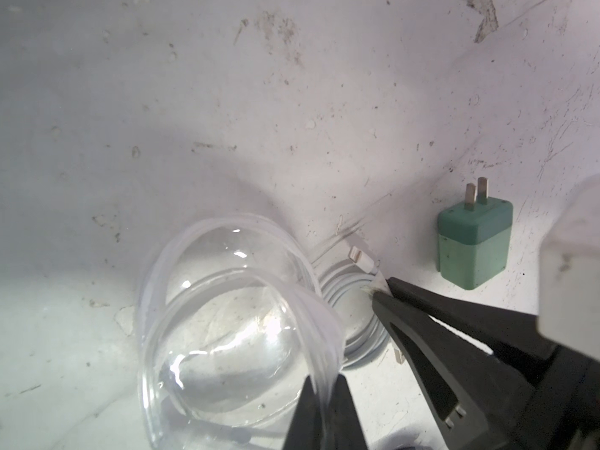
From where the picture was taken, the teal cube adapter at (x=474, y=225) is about 16.3 cm away.
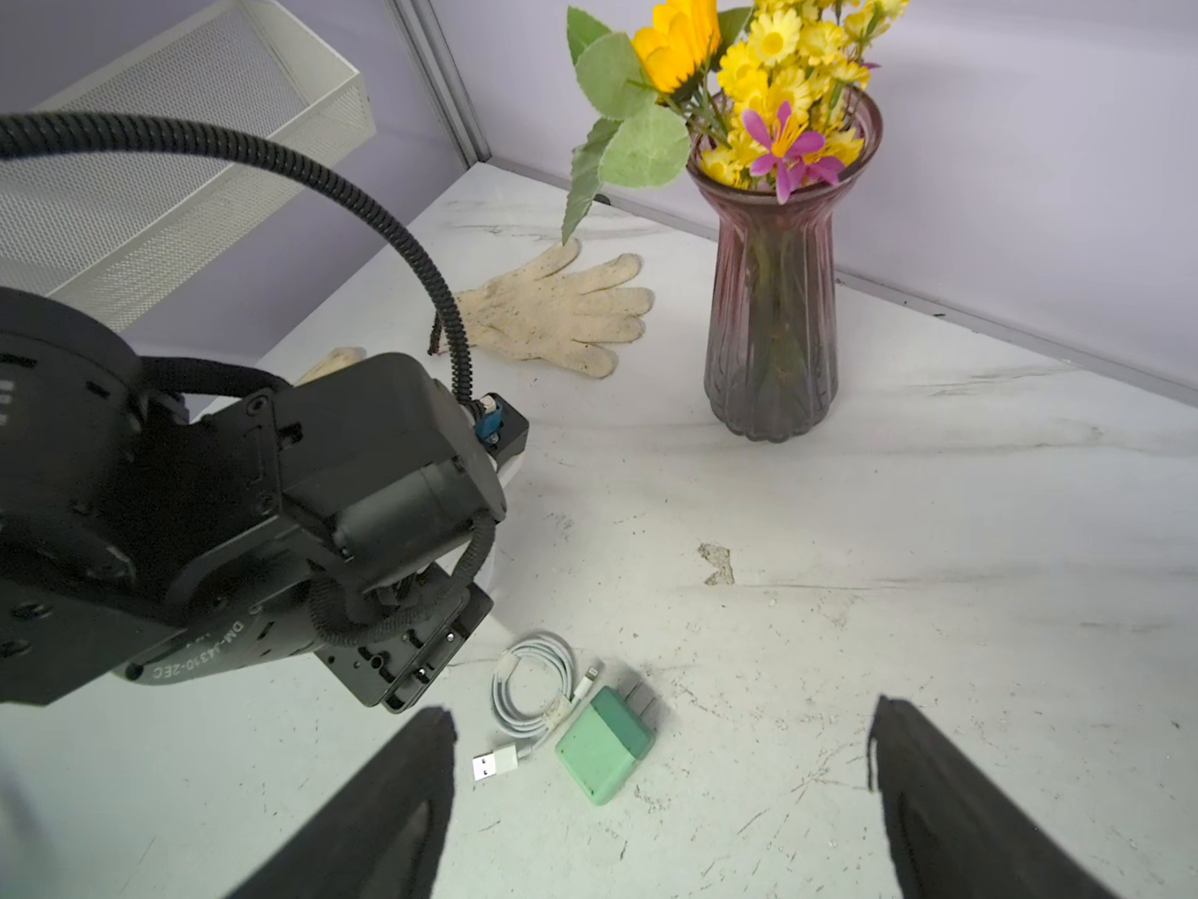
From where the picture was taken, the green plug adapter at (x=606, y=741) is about 30.6 cm away.
